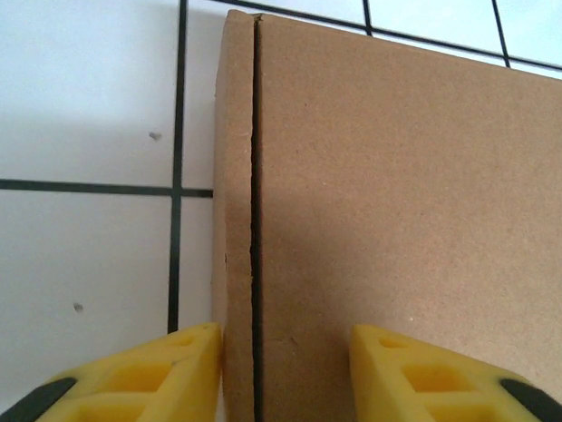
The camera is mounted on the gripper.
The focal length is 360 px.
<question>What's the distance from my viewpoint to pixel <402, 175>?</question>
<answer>113 mm.</answer>
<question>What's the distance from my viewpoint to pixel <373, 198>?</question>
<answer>108 mm.</answer>
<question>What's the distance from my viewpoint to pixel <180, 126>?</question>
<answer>153 mm.</answer>
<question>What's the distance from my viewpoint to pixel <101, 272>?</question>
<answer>130 mm.</answer>
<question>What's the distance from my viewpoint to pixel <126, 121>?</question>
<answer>147 mm.</answer>
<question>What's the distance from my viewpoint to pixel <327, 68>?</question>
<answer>112 mm.</answer>
